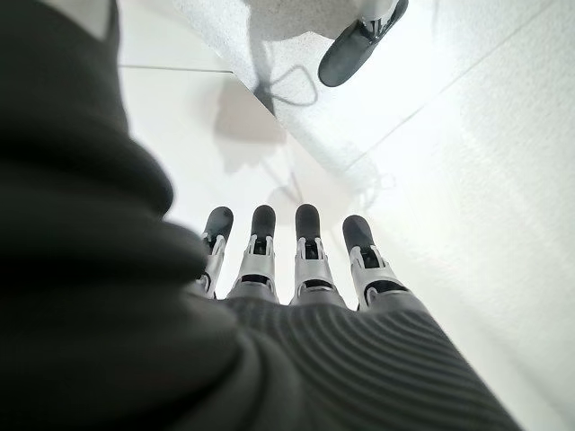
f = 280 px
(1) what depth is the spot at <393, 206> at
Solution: 59.8 cm
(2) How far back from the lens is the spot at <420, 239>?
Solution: 61.6 cm
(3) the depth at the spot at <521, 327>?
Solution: 64.4 cm
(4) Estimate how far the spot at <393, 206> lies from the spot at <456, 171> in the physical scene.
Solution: 12.6 cm
